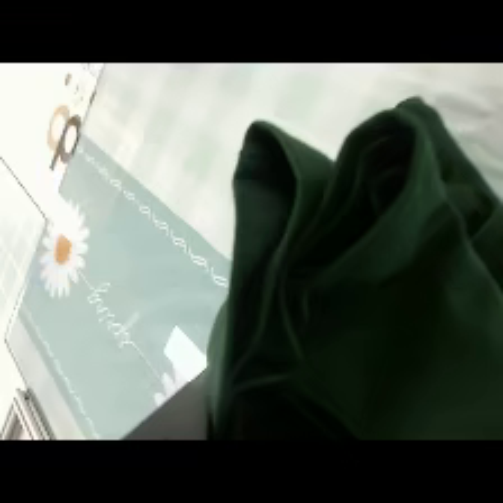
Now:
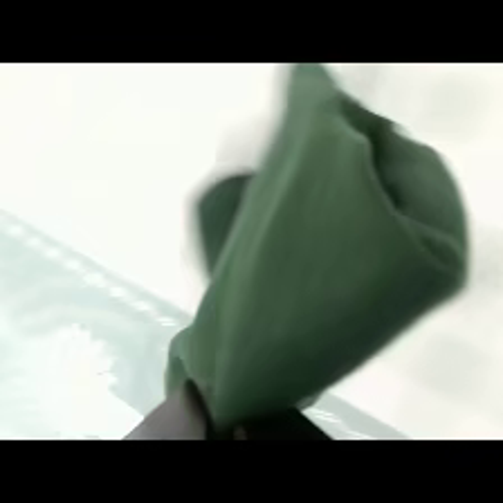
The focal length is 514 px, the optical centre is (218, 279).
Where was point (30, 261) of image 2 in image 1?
[173, 259]
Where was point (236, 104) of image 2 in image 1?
out of view
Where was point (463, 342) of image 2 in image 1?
out of view
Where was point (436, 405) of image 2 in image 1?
out of view
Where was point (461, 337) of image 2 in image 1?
out of view
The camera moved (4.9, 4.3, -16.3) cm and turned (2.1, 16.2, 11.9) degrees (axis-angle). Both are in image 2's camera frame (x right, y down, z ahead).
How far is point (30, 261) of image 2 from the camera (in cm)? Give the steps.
In image 1: (173, 259)
Lens distortion: small
Corrected for the turn = (173, 259) rotated by (-2.1, -16.2, -11.9) degrees = (18, 303)
Shift in y = 303 − 261 = 42 px
Pixels from centre = 303 − 279 = 24 px
Depth = (focal length × move down − pixels from centre × move ahead) ÷ shift = (514 × 4.3 − 24 × (-16.3)) ÷ 42 = (2210.2 − (-391.2)) ÷ 42 = 2601.4 ÷ 42 = 61.9 cm
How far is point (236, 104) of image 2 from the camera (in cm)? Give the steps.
In image 1: out of view, so can't triangulate
Depth ≈ 44.5 cm
